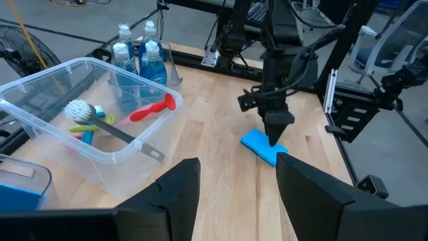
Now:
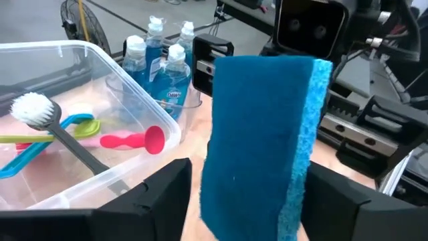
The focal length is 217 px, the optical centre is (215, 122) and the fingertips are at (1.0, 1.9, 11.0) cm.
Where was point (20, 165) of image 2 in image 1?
[88, 144]
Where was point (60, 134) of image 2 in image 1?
[99, 123]
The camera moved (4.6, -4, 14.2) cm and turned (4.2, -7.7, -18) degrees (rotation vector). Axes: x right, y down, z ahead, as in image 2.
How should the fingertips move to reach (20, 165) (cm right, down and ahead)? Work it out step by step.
Same point in image 1: (88, 144)
Lens distortion: small
Without the rotation = (88, 144) rotated by (-4.2, 7.7, 18) degrees = (121, 124)
Disparity in x = 121 - 20 = 101 px
Pixels from centre = 121 - 215 = -94 px
Depth = (focal length * move right - pixels from centre * move ahead) / disparity = (217 * 4.6 - (-94) * 14.2) / 101 = (998.2 - (-1334.8)) / 101 = 2333 / 101 = 23.1 cm
Right of the camera: about -21.1 cm
Down from the camera: about 4.7 cm
From the fingertips = (right, down, depth) - fingertips = (-21.1, 4.7, 23.1) - (1.0, 1.9, 11.0) = (-22.1, 2.8, 12.1) cm
Between the fingers? no
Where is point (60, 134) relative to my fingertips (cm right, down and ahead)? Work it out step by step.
Same point in image 1: (99, 123)
Lens distortion: small
Without the rotation = (99, 123) rotated by (-4.2, 7.7, 18) degrees = (137, 109)
Disparity in x = 137 - 60 = 77 px
Pixels from centre = 137 - 215 = -78 px
Depth = (focal length * move right - pixels from centre * move ahead) / disparity = (217 * 4.6 - (-78) * 14.2) / 77 = (998.2 - (-1107.6)) / 77 = 2105.8 / 77 = 27.3 cm
Right of the camera: about -19.7 cm
Down from the camera: about 1.5 cm
From the fingertips = (right, down, depth) - fingertips = (-19.7, 1.5, 27.3) - (1.0, 1.9, 11.0) = (-20.7, -0.4, 16.3) cm
Between the fingers? no
